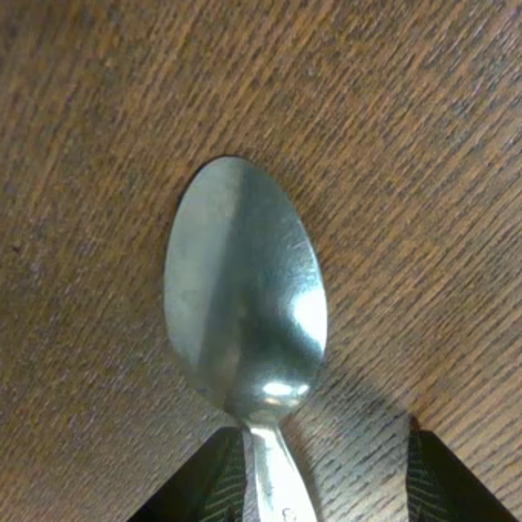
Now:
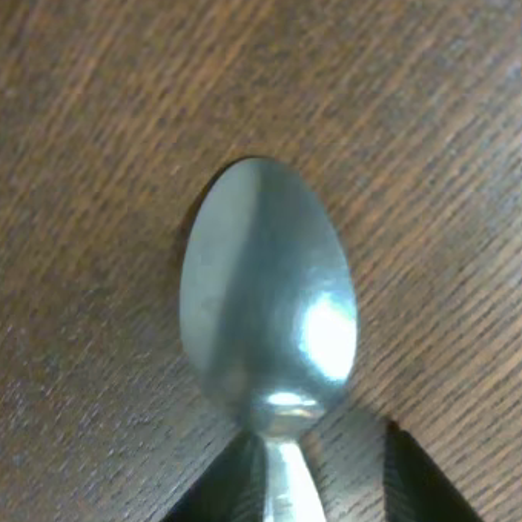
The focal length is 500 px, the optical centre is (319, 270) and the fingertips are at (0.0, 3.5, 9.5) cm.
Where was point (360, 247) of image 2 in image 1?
[458, 204]
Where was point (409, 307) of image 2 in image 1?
[507, 268]
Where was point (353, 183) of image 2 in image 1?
[452, 137]
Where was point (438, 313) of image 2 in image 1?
out of view
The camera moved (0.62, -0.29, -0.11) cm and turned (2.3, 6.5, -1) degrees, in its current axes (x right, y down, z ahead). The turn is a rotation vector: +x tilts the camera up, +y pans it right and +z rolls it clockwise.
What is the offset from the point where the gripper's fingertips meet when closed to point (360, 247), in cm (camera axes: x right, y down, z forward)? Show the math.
In image 1: (458, 204)
Lens distortion: small
Without the rotation = (458, 204) rotated by (-2.3, -6.5, 1) degrees = (399, 228)
Parallax in x = 399 - 360 = 39 px
Pixels from centre = 399 - 319 = 80 px
Depth = (focal length * move right - pixels from centre * move ahead) / parallax = (500 * 0.62 - 80 * (-0.11)) / 39 = (310 - (-8.8)) / 39 = 318.8 / 39 = 8.2 cm
Right of the camera = (x - centre x) * depth / focal length = (360 - 319) * 8.2 / 500 = 0.7 cm
Down from the camera = (y - centre y) * depth / focal length = (247 - 270) * 8.2 / 500 = -0.4 cm
From the fingertips = (right, down, depth) - fingertips = (0.7, -0.4, 8.2) - (0.0, 3.5, 9.5) = (0.7, -3.9, -1.3) cm
Between the fingers? no
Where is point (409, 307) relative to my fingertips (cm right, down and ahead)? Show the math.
In image 1: (507, 268)
Lens distortion: small
Without the rotation = (507, 268) rotated by (-2.3, -6.5, 1) degrees = (445, 291)
Parallax in x = 445 - 409 = 36 px
Pixels from centre = 445 - 319 = 126 px
Depth = (focal length * move right - pixels from centre * move ahead) / parallax = (500 * 0.62 - 126 * (-0.11)) / 36 = (310 - (-13.86)) / 36 = 323.86 / 36 = 9.0 cm
Right of the camera = (x - centre x) * depth / focal length = (409 - 319) * 9.0 / 500 = 1.6 cm
Down from the camera = (y - centre y) * depth / focal length = (307 - 270) * 9.0 / 500 = 0.7 cm
From the fingertips = (right, down, depth) - fingertips = (1.6, 0.7, 9.0) - (0.0, 3.5, 9.5) = (1.6, -2.8, -0.5) cm
Between the fingers? no
